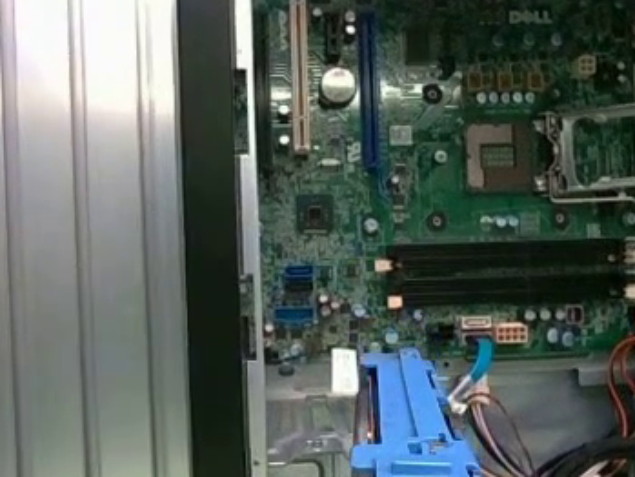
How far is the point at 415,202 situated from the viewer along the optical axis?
0.424m

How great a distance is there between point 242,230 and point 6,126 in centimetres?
23.6

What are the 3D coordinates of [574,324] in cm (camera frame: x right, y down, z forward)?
(15.4, 5.2, 42.3)

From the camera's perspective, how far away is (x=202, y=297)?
26.0 cm

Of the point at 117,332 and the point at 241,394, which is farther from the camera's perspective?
the point at 117,332

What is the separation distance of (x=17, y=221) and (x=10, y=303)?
49 mm

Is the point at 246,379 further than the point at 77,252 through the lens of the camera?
No

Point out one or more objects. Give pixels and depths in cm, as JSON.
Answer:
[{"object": "green motherboard", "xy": [461, 150], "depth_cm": 42.8}, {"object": "disk", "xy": [419, 457], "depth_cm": 13.8}]

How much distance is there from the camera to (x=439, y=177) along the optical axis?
0.426 metres

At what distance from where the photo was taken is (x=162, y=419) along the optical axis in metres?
0.430

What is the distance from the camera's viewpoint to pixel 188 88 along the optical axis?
26.4 cm

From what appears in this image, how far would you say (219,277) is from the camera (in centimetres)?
26.1

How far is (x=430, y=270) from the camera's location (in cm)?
41.7

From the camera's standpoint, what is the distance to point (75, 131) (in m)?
0.436

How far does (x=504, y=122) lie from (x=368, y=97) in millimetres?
83

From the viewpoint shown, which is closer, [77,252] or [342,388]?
[342,388]

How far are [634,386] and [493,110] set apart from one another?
182 mm

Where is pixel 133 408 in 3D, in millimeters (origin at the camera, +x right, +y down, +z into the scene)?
(-109, 102, 430)
